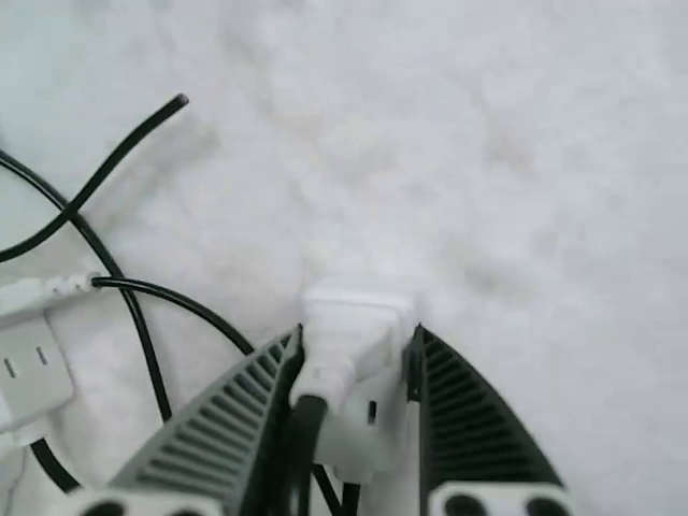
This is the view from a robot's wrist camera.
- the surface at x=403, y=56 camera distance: 13 cm
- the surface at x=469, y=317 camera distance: 14 cm
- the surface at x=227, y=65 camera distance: 15 cm
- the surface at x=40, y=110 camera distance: 17 cm
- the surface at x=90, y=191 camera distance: 17 cm
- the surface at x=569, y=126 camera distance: 12 cm
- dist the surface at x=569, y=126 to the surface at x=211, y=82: 10 cm
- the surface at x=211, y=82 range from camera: 15 cm
